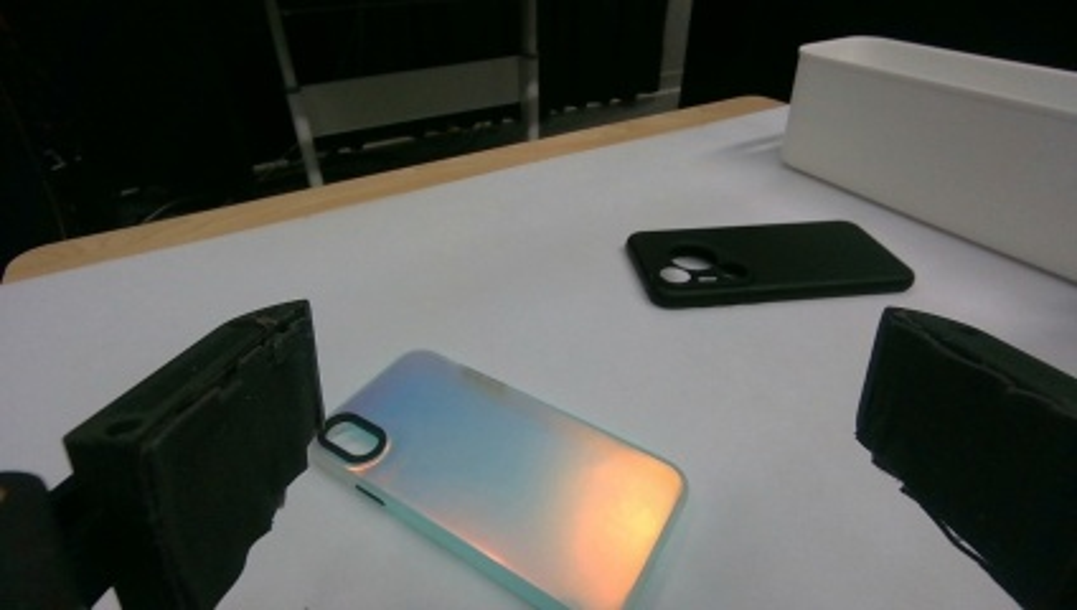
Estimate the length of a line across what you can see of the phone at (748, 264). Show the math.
True size ~ 16.4 cm
Edge pixels: (637, 271), (893, 256)
Size in the image = sqrt((893 - 637)**2 + (271 - 256)**2) = 256 px
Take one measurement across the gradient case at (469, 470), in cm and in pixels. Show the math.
True size ~ 14.8 cm
Edge pixels: (341, 409), (655, 558)
Size in the image = sqrt((655 - 341)**2 + (558 - 409)**2) = 348 px
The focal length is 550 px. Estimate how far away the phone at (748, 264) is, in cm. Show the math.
Distance from the camera = focal length * true size / size in the image = 550 * 16.4 / 256 = 35.2 cm
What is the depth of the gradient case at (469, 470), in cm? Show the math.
Distance from the camera = focal length * true size / size in the image = 550 * 14.8 / 348 = 23.4 cm
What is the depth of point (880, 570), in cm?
19.3
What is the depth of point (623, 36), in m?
2.518
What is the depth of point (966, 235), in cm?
37.4
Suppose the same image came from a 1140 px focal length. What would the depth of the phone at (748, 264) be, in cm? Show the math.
Distance from the camera = focal length * true size / size in the image = 1140 * 16.4 / 256 = 73.0 cm
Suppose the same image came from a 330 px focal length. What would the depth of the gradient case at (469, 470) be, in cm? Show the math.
Distance from the camera = focal length * true size / size in the image = 330 * 14.8 / 348 = 14.0 cm
